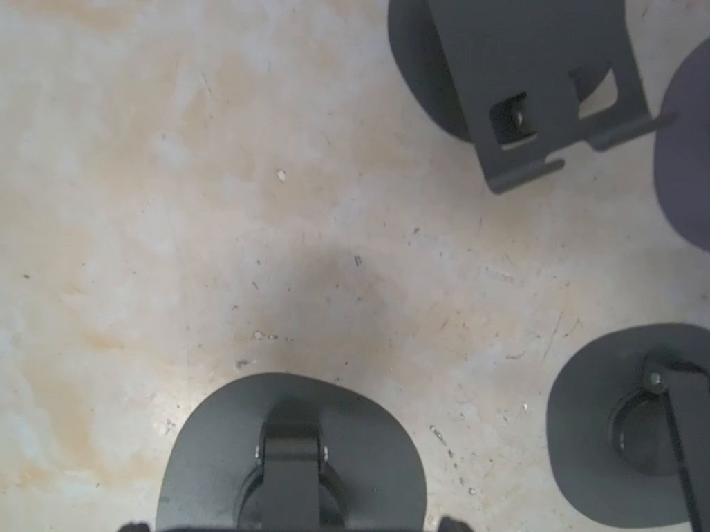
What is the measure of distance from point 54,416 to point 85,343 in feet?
0.124

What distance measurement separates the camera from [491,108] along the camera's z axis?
184 mm

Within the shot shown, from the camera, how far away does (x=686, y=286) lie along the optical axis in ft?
0.664

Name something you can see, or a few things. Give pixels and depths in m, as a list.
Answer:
- dark grey phone stand [288,459]: 0.131 m

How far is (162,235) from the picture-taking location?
0.190 m

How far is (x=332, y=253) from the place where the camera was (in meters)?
0.195

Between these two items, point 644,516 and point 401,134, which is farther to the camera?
point 644,516

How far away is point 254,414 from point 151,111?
0.123 meters

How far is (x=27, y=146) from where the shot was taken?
18.2 cm

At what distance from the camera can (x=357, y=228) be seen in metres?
0.194

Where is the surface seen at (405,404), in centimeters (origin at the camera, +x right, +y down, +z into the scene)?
(2.0, 5.6, 20.5)

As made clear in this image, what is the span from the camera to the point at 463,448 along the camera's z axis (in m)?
0.209

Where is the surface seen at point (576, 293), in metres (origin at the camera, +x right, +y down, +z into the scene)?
(0.087, 0.011, 0.201)

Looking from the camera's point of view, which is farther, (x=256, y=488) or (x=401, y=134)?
(x=401, y=134)

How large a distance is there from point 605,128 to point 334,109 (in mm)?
96

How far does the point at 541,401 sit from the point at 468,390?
30mm

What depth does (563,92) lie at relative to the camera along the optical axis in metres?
0.173
